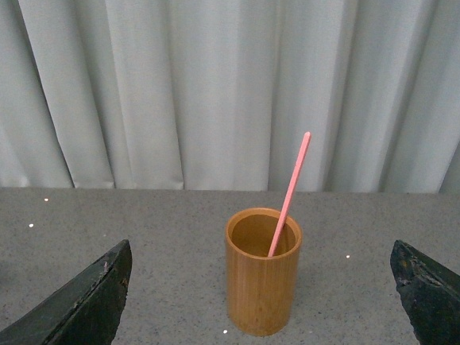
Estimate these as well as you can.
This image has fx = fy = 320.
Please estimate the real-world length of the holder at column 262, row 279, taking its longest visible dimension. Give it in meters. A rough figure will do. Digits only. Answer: 0.15
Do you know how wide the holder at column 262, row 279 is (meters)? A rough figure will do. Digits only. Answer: 0.07
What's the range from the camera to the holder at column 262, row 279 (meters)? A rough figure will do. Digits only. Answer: 0.32
